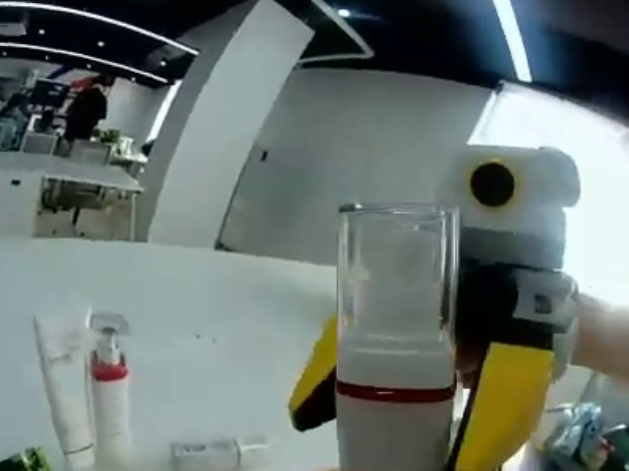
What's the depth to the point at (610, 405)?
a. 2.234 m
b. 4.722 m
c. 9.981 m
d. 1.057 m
d
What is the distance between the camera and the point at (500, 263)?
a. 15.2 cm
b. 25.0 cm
a
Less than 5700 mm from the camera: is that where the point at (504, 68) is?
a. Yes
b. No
a
